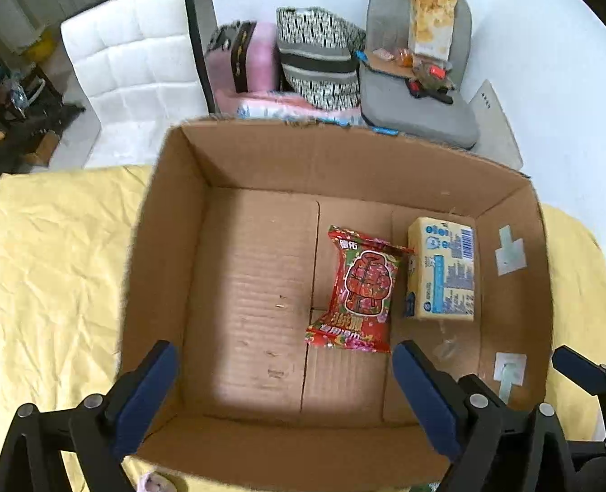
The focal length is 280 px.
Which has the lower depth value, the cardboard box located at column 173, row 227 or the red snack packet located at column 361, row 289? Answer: The cardboard box
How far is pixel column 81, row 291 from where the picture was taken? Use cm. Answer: Roughly 24.7 centimetres
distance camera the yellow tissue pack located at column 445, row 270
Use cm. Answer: Roughly 22.6 centimetres
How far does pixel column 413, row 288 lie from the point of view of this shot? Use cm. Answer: Roughly 24.5 centimetres
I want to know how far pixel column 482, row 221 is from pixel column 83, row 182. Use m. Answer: Roughly 0.519 metres
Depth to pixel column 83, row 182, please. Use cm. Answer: Roughly 28.6 centimetres
